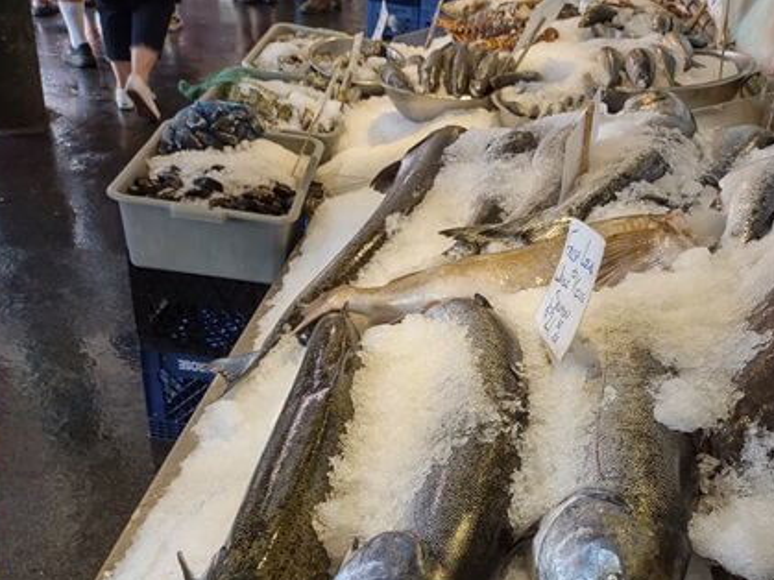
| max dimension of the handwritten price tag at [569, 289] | 0.21 m |
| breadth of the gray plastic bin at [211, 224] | 0.38 m |
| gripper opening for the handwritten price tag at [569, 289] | 0.07 m |
